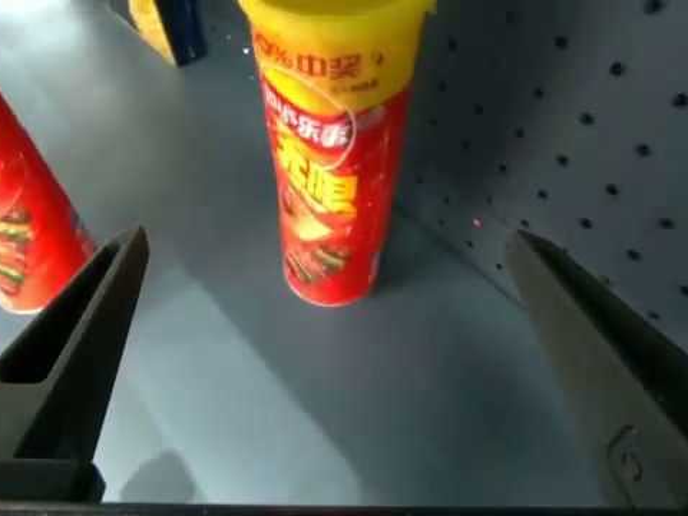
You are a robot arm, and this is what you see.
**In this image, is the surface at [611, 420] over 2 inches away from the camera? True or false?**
True.

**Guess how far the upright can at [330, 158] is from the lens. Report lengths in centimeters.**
19.8

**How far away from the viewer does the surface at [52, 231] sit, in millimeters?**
238

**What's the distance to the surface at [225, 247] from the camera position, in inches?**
14.0

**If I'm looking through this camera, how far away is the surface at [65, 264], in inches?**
10.0

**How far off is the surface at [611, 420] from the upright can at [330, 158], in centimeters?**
14.2

